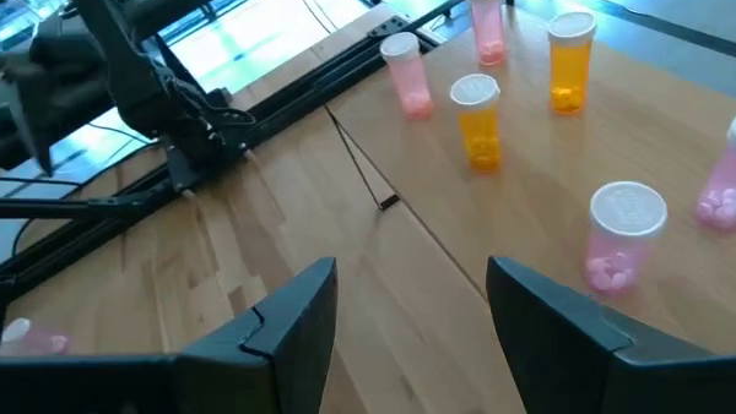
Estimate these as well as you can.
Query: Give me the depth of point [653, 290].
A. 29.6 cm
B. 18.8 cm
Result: B. 18.8 cm
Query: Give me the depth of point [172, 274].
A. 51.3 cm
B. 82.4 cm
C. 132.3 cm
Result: A. 51.3 cm
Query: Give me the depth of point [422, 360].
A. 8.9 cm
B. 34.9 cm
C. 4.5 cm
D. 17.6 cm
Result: B. 34.9 cm
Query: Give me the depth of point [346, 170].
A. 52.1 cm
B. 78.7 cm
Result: A. 52.1 cm
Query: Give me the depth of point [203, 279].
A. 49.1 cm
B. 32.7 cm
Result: A. 49.1 cm
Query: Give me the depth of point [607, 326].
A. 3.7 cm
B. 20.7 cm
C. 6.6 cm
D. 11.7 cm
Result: C. 6.6 cm
